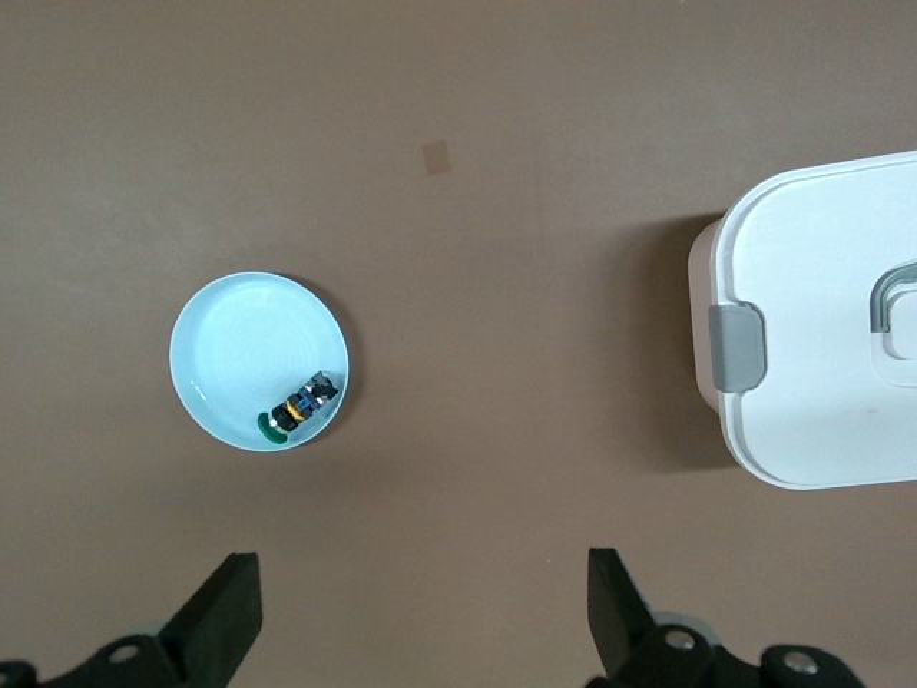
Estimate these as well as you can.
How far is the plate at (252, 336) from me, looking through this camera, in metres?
About 0.574 metres
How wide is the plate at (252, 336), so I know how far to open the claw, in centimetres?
About 18.4 centimetres
